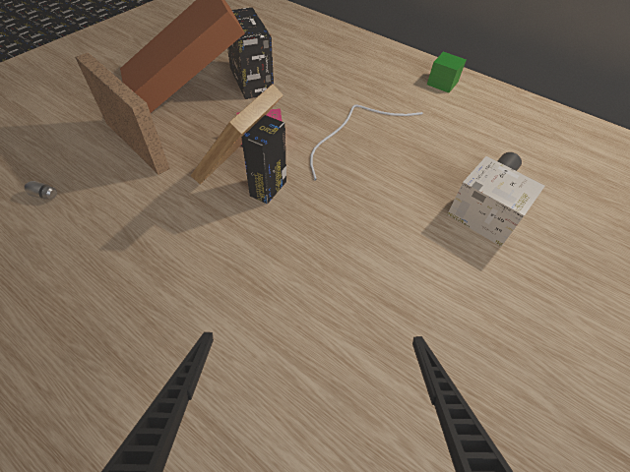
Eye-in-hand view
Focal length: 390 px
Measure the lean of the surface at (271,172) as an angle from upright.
0°
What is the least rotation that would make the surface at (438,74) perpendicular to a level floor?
0°
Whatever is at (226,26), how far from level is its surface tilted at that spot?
90°
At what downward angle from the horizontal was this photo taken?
53°
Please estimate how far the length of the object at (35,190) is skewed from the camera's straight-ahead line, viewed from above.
77°
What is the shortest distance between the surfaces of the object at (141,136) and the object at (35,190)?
13.4 cm
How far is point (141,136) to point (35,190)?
17.7 cm
